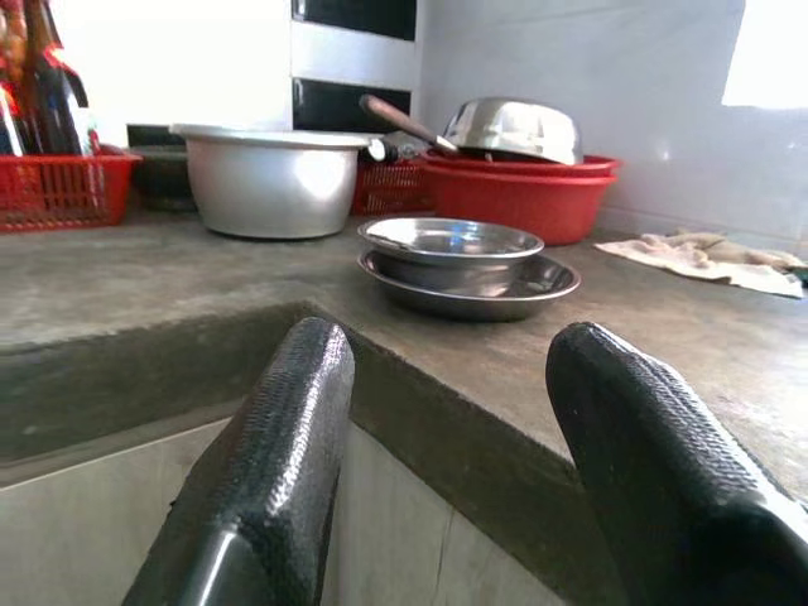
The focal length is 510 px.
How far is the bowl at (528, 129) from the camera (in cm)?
67.9
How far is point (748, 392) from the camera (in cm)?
31.4
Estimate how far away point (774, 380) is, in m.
0.33
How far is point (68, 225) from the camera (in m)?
0.61
